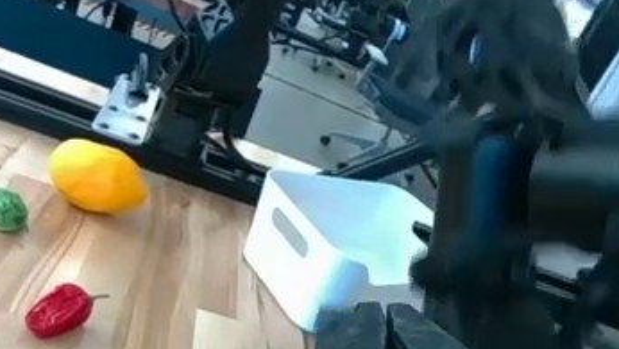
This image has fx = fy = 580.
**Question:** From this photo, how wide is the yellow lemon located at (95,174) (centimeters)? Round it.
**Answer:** roughly 7 centimeters

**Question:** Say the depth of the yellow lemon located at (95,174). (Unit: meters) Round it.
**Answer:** roughly 0.46 meters

